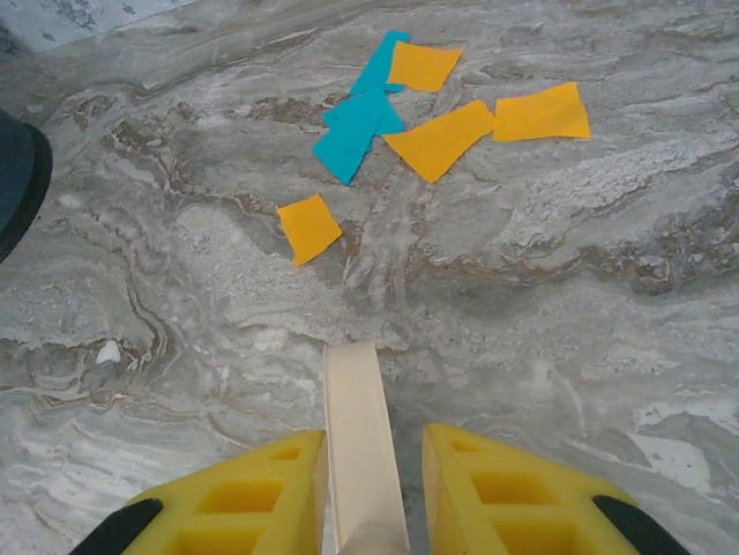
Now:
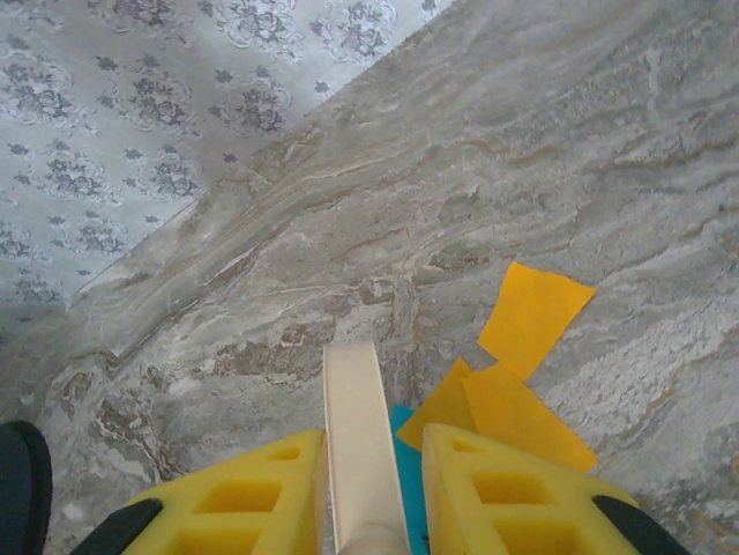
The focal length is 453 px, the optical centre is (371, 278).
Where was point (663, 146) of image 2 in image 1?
[707, 26]
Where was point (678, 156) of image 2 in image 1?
[715, 36]
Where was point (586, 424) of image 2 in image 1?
[570, 198]
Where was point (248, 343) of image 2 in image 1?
[290, 99]
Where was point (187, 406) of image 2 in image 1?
[213, 137]
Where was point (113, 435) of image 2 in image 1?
[128, 148]
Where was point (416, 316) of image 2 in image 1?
[455, 105]
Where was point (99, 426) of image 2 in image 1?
[114, 139]
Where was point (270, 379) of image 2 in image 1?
[304, 129]
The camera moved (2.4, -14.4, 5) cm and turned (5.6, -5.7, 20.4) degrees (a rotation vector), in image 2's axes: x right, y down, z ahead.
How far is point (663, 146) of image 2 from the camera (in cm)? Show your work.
In image 1: (707, 26)
Lens distortion: small
Corrected for the turn = (707, 26) rotated by (-5.6, 5.7, -20.4) degrees = (651, -42)
Disparity in y = -42 - 146 = -188 px
Pixels from centre = -42 - 278 = -320 px
Depth = (focal length × move down - pixels from centre × move ahead) / disparity = (453 × (-14.4) - (-320) × 5) / (-188) = (-6523.2 - (-1600)) / (-188) = -4923.2 / (-188) = 26.2 cm
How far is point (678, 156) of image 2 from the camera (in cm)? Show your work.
In image 1: (715, 36)
Lens distortion: small
Corrected for the turn = (715, 36) rotated by (-5.6, 5.7, -20.4) degrees = (664, -37)
Disparity in y = -37 - 156 = -193 px
Pixels from centre = -37 - 278 = -315 px
Depth = (focal length × move down - pixels from centre × move ahead) / disparity = (453 × (-14.4) - (-315) × 5) / (-193) = (-6523.2 - (-1575)) / (-193) = -4948.2 / (-193) = 25.6 cm
